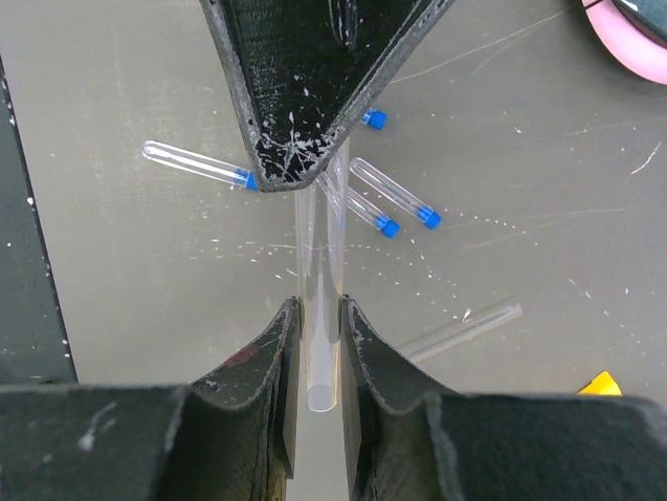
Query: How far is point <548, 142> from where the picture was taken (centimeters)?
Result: 35.0
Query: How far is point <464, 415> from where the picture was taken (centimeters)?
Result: 3.3
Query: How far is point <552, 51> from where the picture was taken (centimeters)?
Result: 34.1
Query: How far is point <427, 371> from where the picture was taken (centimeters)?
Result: 35.1
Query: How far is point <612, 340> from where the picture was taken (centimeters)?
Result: 38.4
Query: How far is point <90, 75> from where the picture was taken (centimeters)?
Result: 27.9
